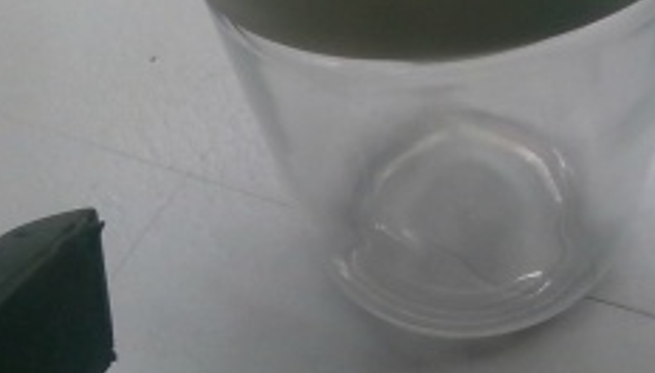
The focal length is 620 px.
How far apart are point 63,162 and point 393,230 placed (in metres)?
0.123

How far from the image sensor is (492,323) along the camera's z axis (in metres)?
0.148

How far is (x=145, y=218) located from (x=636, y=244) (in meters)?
0.144

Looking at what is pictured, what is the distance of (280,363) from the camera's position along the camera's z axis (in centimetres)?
15.7

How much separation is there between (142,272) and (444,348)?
9.1cm

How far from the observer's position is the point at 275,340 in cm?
16.1

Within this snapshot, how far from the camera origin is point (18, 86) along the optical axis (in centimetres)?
25.4

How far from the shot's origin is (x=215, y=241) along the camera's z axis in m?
0.185

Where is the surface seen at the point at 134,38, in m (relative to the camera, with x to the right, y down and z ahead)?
(-0.079, -0.061, 0.257)

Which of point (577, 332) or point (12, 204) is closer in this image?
point (577, 332)

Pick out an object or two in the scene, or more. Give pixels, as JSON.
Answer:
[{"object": "jar", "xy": [458, 179]}]

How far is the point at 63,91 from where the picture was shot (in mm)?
245

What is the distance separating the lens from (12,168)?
224 millimetres

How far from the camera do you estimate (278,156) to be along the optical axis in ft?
0.653

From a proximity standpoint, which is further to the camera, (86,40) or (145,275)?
(86,40)

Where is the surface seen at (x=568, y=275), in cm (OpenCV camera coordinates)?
(6.2, 2.3, 15.3)

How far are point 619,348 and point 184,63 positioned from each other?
18.0cm
